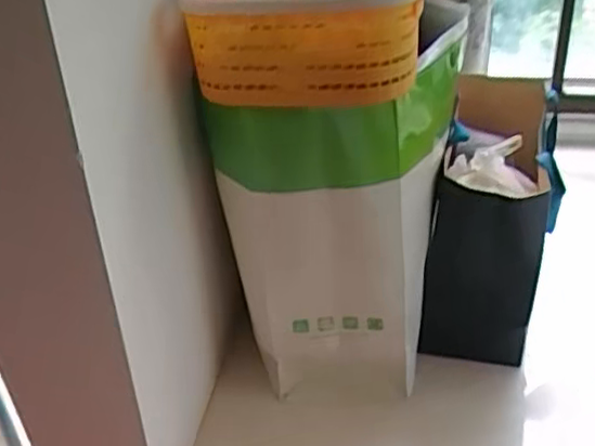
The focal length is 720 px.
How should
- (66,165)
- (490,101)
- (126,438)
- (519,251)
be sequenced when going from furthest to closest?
(490,101)
(519,251)
(126,438)
(66,165)

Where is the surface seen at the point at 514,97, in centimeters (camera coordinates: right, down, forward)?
(36.2, -20.9, 119.9)

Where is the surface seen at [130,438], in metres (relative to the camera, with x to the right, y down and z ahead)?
(-0.157, 0.203, 0.686)

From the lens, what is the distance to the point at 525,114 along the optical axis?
123.0 cm

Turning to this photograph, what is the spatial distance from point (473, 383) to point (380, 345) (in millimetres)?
121

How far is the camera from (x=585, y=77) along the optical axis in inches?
54.58

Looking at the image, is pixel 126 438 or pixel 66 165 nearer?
pixel 66 165

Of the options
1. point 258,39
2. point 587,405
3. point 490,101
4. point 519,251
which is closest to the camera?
point 258,39

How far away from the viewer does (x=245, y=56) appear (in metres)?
0.624

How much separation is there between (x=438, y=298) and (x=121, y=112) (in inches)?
15.79

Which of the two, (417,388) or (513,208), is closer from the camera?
(513,208)

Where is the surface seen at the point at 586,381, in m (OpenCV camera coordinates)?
(0.647, 0.355, 1.600)

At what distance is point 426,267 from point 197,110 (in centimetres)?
30.0

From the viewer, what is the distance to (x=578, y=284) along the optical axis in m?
1.447

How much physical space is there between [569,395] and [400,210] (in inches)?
44.22

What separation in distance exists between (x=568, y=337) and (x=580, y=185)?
46.0 centimetres

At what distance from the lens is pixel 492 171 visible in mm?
873

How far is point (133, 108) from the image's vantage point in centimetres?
71.9

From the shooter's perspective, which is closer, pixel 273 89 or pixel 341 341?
pixel 273 89

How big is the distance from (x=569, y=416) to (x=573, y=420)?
0.050ft

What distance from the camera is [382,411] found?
839 mm

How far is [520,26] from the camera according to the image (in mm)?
1190

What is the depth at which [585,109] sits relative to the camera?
123.9 centimetres
